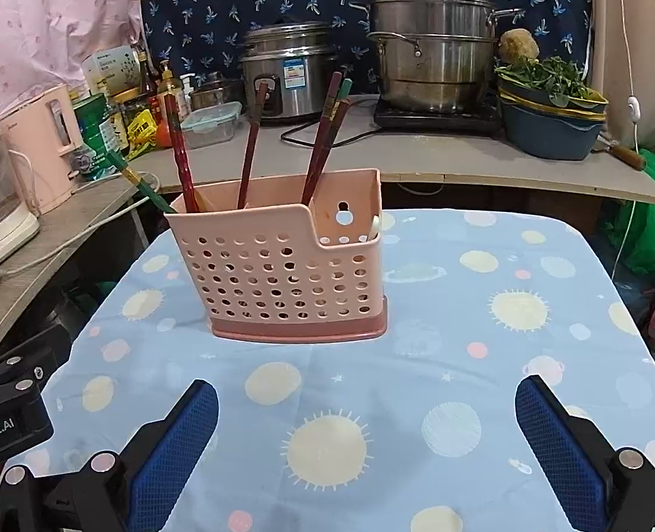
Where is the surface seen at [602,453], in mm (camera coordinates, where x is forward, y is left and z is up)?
(58, -62, -43)

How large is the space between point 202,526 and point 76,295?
60.4 centimetres

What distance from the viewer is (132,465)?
69mm

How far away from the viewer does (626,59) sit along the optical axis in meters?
0.637

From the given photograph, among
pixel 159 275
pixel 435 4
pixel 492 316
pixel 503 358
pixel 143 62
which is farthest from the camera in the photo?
pixel 143 62

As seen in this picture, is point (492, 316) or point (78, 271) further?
point (78, 271)

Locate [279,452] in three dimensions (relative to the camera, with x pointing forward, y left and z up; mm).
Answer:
(261, 40, -145)

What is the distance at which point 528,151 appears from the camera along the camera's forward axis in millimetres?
627

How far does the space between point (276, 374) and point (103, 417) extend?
192mm

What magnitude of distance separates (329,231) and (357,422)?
17.7 centimetres

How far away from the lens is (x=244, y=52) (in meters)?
0.808

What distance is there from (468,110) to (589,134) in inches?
10.67

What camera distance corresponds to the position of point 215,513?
0.728 feet

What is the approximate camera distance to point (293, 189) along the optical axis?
0.330 meters

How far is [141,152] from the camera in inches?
34.76

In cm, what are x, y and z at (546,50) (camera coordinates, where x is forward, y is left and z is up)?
(76.0, -58.6, 61.6)

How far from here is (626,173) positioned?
0.559 m

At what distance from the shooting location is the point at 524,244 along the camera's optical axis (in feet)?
1.435

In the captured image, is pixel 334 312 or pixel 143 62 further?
pixel 143 62

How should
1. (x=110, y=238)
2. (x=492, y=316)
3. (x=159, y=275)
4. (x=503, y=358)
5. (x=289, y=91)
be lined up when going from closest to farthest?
(x=503, y=358) < (x=492, y=316) < (x=159, y=275) < (x=110, y=238) < (x=289, y=91)

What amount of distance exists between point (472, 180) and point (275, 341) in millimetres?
413

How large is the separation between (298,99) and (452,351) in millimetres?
725
